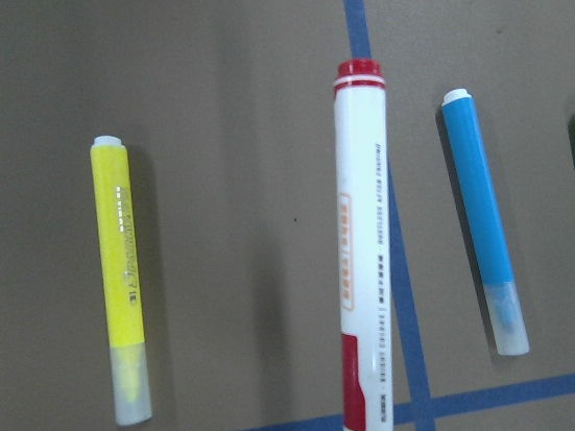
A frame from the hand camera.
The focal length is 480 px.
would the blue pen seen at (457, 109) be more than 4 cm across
No.
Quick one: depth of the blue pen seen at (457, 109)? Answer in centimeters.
27.0 cm.
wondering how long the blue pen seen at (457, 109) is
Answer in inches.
5.9 in.
